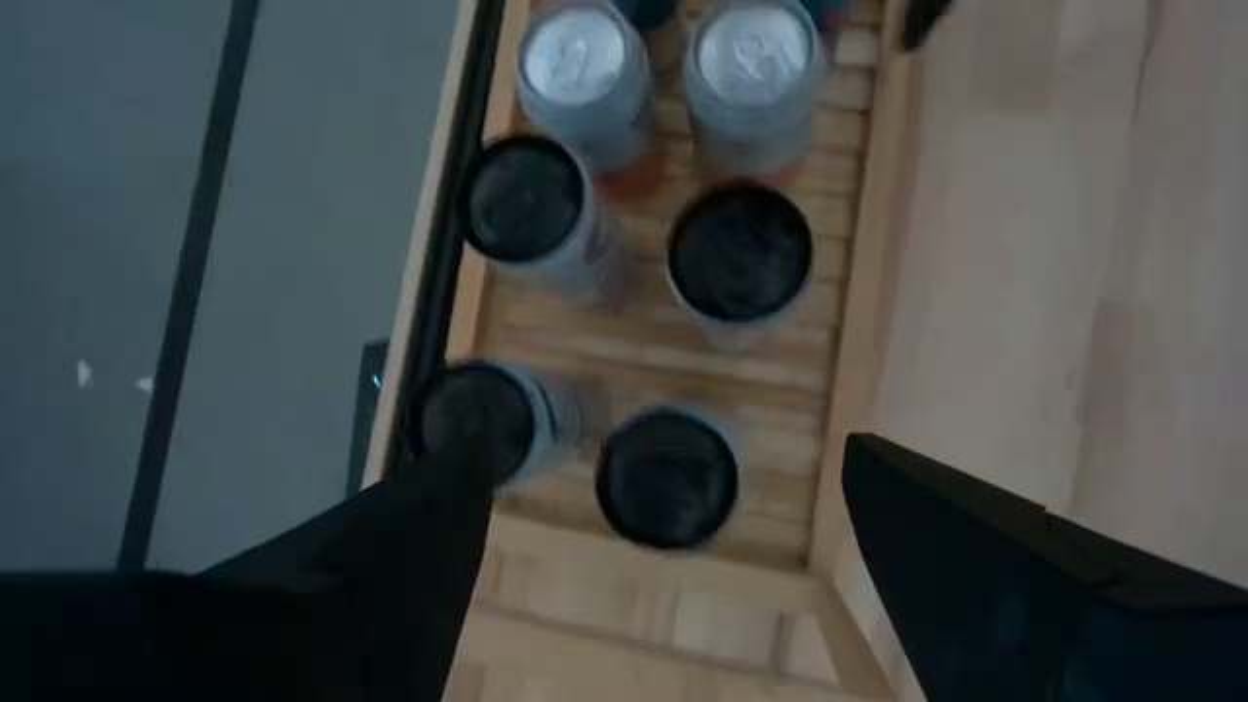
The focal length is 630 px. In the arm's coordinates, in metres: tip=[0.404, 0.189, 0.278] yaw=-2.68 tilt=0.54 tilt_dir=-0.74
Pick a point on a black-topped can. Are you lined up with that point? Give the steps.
Black-topped can: at (743, 242)
Spot straight below the gripper: (730, 458)
Offset right in the image ≈ 0.007 m
Offset up in the image ≈ 0.080 m
Image right, in the arm's axes = (cos(yaw), sin(yaw)) = (cos(-2.68), sin(-2.68)) = (-0.895, -0.445)
Image up, in the arm's axes = (-sin(yaw), cos(yaw)) = (0.445, -0.895)
Move = offset right · image right + offset up · image up = 0.007 · (-0.895, -0.445) + 0.080 · (0.445, -0.895) = (0.029, -0.075) m
Goal = tip + move = (0.404, 0.189) + (0.029, -0.075) = (0.433, 0.114) m
Length of the move = √(0.029² + (-0.075)²) = 0.080 m
Lined up (within 0.02 m)? 0.080 ≥ 0.02, so no
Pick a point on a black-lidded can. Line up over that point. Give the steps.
Black-lidded can: at (492, 402)
Spot straight below the gripper: (730, 458)
Offset right in the image ≈ -0.092 m
Offset up in the image ≈ 0.021 m
Image right, in the arm's axes = (cos(yaw), sin(yaw)) = (cos(-2.68), sin(-2.68)) = (-0.895, -0.445)
Image up, in the arm's axes = (-sin(yaw), cos(yaw)) = (0.445, -0.895)
Move = offset right · image right + offset up · image up = -0.092 · (-0.895, -0.445) + 0.021 · (0.445, -0.895) = (0.092, 0.022) m
Goal = tip + move = (0.404, 0.189) + (0.092, 0.022) = (0.496, 0.211) m
Length of the move = √(0.092² + 0.022²) = 0.095 m
Lined up to begin with (within 0.02 m)? 0.095 ≥ 0.02, so no
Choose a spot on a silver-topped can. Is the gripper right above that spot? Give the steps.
Silver-topped can: at (582, 80)
Spot straight below the gripper: (730, 458)
Offset right in the image ≈ -0.064 m
Offset up in the image ≈ 0.170 m
Image right, in the arm's axes = (cos(yaw), sin(yaw)) = (cos(-2.68), sin(-2.68)) = (-0.895, -0.445)
Image up, in the arm's axes = (-sin(yaw), cos(yaw)) = (0.445, -0.895)
Move = offset right · image right + offset up · image up = -0.064 · (-0.895, -0.445) + 0.170 · (0.445, -0.895) = (0.133, -0.124) m
Goal = tip + move = (0.404, 0.189) + (0.133, -0.124) = (0.537, 0.065) m
Length of the move = √(0.133² + (-0.124)²) = 0.182 m
Lined up (within 0.02 m)? 0.182 ≥ 0.02, so no
